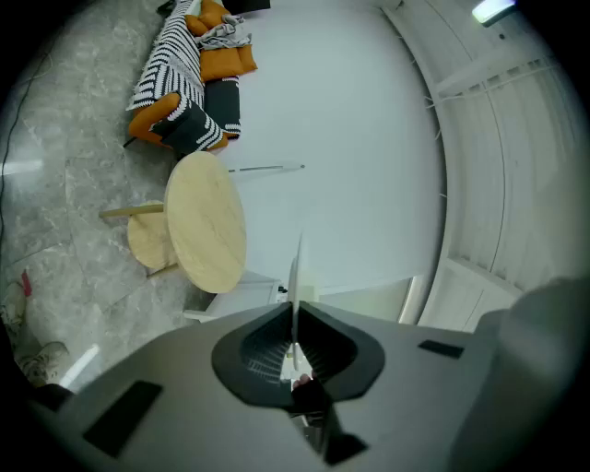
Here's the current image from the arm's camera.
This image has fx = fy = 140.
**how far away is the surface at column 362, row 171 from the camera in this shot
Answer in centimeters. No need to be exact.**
About 102 cm from the camera.

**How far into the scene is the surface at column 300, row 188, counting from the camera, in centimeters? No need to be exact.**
Its depth is about 107 cm.

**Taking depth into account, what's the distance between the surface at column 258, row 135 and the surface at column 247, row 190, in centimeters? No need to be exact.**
46 cm

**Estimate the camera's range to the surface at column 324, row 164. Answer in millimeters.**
I'd estimate 1015 mm.

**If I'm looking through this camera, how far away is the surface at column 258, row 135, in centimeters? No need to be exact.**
I'd say 95 cm.

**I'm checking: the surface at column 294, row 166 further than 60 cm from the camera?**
yes

